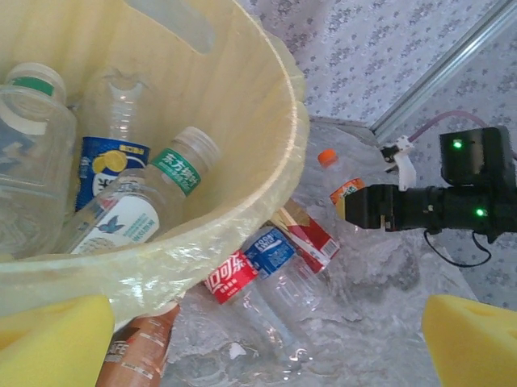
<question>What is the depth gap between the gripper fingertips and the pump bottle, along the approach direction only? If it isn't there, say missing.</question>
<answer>missing</answer>
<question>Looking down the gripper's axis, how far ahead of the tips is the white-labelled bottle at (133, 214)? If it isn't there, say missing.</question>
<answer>approximately 12.0 cm</answer>
